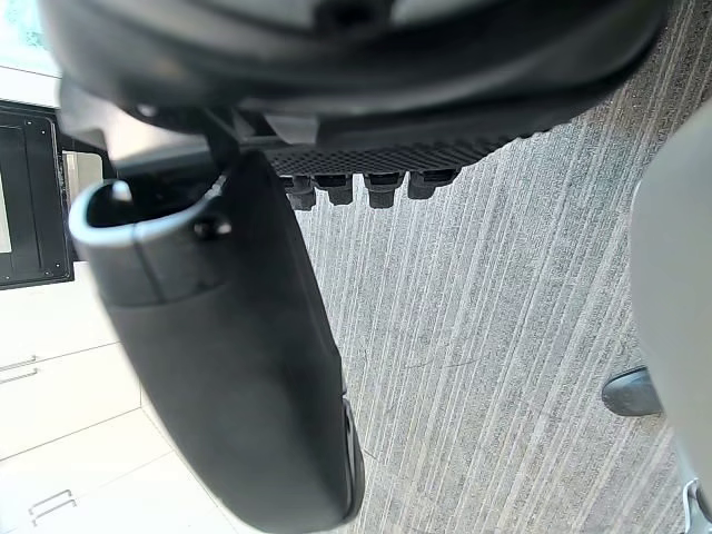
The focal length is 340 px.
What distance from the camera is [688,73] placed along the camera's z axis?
1.328ft

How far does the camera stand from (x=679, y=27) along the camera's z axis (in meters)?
0.407

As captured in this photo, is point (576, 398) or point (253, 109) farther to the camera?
point (576, 398)

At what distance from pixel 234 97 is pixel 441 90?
0.030 m

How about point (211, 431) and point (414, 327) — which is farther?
point (414, 327)

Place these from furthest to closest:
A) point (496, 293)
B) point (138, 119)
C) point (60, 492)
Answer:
point (60, 492) → point (496, 293) → point (138, 119)

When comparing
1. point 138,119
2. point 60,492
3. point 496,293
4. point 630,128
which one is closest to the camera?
point 138,119

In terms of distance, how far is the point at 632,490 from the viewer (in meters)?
0.537

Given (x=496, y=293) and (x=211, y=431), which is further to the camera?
(x=496, y=293)

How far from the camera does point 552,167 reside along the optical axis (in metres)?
0.517

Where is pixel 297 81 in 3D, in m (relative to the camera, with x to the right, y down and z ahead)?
(-0.008, -0.026, 0.045)

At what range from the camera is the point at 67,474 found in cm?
136.5

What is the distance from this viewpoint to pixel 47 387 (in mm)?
1382

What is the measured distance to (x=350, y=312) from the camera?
33.25 inches

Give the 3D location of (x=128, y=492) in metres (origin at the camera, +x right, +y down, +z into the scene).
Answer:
(-0.935, 0.889, 1.342)

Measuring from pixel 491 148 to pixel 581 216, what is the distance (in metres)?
0.535

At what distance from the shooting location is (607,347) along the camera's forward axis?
1.697ft

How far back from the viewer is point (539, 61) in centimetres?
4.5

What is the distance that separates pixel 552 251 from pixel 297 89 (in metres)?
0.589

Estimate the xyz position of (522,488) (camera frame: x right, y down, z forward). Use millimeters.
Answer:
(320, 427, 655)

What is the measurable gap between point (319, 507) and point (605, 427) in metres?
0.665

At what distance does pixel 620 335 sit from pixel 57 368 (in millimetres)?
1908

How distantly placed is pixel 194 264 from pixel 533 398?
69.3 centimetres
